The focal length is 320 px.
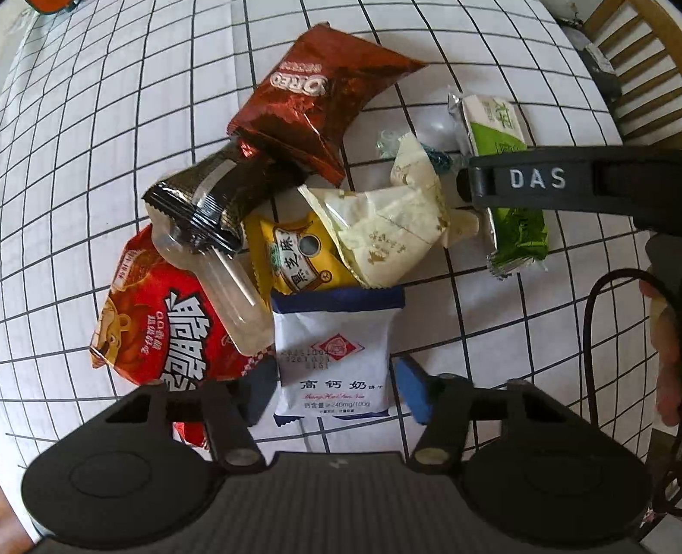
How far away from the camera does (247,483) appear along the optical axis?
51 millimetres

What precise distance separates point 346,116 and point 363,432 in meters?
0.181

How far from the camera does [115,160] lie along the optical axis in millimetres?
183

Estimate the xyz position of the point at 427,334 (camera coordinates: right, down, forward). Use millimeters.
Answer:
(50, 33, 182)

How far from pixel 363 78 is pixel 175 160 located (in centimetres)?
13.0

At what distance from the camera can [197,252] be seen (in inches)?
5.99

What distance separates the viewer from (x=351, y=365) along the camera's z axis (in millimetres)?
151

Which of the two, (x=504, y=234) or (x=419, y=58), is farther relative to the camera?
(x=419, y=58)

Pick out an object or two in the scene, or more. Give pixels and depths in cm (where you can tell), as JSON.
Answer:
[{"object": "red packet", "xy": [160, 330], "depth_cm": 14.8}, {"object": "yellow packet", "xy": [298, 261], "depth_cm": 16.1}, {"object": "clear tube", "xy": [237, 305]}, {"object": "checked tablecloth", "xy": [104, 140], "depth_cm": 18.4}, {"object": "cream packet", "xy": [384, 231], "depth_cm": 14.3}, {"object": "brown Oreo bag", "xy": [315, 101], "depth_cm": 14.1}]

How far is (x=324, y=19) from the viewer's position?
19.4 cm

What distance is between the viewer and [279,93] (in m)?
0.148

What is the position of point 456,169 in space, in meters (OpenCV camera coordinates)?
(0.073, -0.068, 0.187)

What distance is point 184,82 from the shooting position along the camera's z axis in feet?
0.616

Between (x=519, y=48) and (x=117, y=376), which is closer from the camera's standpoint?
(x=117, y=376)

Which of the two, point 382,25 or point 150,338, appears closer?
point 150,338

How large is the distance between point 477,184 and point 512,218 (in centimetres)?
7.1

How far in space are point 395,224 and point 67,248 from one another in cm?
23.3

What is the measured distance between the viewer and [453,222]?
0.521 ft
